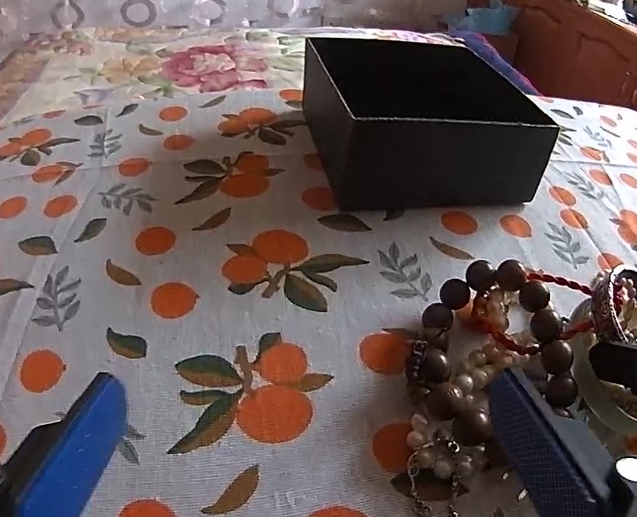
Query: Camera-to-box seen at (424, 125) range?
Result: ~0.216m
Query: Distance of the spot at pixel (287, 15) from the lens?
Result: ~1.934m
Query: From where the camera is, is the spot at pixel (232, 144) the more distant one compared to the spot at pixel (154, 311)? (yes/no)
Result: yes
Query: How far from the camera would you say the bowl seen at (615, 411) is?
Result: ~0.152m
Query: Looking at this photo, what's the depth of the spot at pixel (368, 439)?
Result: ~0.160m
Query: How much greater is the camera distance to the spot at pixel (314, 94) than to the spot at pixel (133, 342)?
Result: ~0.108m
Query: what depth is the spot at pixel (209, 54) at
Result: ~1.115m
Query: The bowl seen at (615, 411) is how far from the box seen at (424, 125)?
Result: ~0.157m
